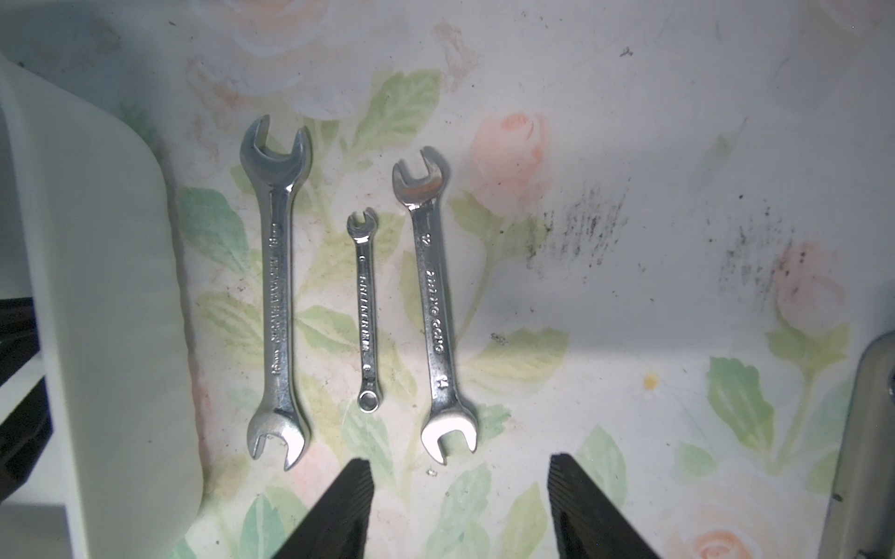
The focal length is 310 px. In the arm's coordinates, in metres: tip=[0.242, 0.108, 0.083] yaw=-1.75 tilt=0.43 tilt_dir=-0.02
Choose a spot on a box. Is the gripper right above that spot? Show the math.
Box: pixel (111, 289)
Going straight down, the gripper lands at: (461, 382)
Gap right in the picture ≈ -0.142 m
Gap up in the picture ≈ 0.047 m
Picture right, in the arm's axes = (cos(yaw), sin(yaw)) = (cos(-1.75), sin(-1.75)) = (-0.178, -0.984)
Picture up, in the arm's axes = (-sin(yaw), cos(yaw)) = (0.984, -0.178)
Move = gap right × picture right + gap up × picture up = -0.142 × (-0.178, -0.984) + 0.047 × (0.984, -0.178) = (0.072, 0.131) m
New position = tip + move = (0.242, 0.108) + (0.072, 0.131) = (0.314, 0.239) m
Length of the move = √(0.072² + 0.131²) = 0.149 m
Lined up (within 0.02 m)? 0.149 ≥ 0.02, so no
